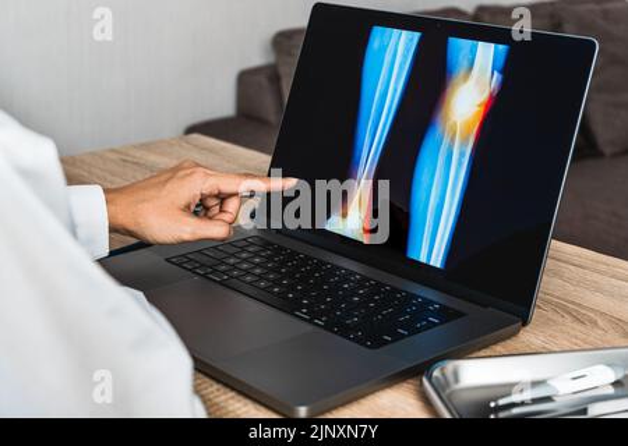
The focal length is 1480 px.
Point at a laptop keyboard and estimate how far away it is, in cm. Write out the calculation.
Location: (318, 290)
Opposite edges: (168, 259), (461, 315)
Span in the image = √((461 − 168)² + (315 − 259)²) = 298 px
Physical span ≈ 26.4 cm
Distance from the camera = focal length × physical span ÷ span in the image = 1480 × 26.4 ÷ 298 = 131.1 cm
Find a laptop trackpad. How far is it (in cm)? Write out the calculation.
Location: (222, 319)
Opposite edges: (148, 298), (310, 331)
Span in the image = √((310 − 148)² + (331 − 298)²) = 165 px
Physical span ≈ 14.1 cm
Distance from the camera = focal length × physical span ÷ span in the image = 1480 × 14.1 ÷ 165 = 126.5 cm
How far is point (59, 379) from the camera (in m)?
1.08
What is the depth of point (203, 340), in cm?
122.5
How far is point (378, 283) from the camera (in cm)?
133.1
